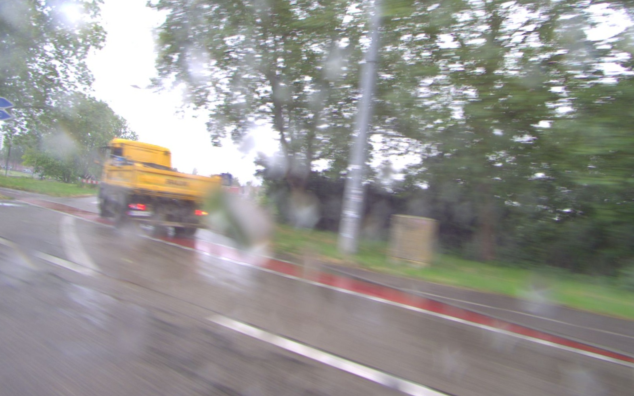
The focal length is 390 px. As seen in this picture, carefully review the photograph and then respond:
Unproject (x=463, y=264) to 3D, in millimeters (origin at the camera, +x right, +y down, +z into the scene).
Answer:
(4890, 2128, 12716)

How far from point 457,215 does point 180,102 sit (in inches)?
722

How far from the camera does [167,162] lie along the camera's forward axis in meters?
16.2

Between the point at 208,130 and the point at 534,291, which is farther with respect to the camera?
the point at 208,130

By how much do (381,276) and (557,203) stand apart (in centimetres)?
1938

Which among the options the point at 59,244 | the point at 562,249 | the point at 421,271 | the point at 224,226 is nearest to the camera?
the point at 59,244

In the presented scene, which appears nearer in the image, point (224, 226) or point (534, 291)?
point (534, 291)

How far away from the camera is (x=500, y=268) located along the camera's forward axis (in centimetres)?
1300

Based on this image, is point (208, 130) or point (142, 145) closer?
point (142, 145)

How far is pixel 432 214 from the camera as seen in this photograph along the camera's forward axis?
60.2ft

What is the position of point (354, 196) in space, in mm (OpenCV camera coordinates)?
(1171, -63, 12123)

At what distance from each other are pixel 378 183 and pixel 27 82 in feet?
79.4

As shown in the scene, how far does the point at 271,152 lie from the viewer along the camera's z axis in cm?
2630

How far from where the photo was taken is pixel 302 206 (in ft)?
74.5

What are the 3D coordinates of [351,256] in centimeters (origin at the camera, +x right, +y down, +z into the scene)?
(108, 175, 1199)

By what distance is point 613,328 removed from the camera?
686cm

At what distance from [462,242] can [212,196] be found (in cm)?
1119

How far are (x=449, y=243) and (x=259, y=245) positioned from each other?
29.0 ft

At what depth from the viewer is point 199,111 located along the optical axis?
86.3ft

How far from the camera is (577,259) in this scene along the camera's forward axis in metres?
14.2

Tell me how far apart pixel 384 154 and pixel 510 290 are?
1513 cm

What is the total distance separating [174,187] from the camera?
1162 centimetres

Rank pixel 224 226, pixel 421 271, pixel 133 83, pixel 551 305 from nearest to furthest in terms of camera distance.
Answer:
pixel 551 305 → pixel 421 271 → pixel 224 226 → pixel 133 83
